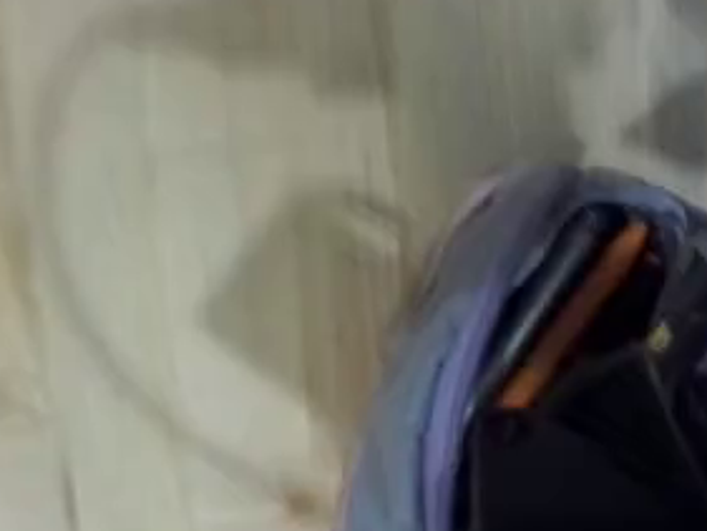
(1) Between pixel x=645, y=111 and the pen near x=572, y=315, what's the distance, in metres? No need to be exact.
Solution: 0.09 metres
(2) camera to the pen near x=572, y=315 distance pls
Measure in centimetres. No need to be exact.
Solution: 30 centimetres
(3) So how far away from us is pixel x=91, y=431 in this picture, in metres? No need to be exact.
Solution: 0.35 metres
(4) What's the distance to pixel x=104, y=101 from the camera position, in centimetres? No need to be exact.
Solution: 35 centimetres
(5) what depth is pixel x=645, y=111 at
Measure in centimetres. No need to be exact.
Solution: 33 centimetres
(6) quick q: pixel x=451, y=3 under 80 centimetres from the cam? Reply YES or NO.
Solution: YES
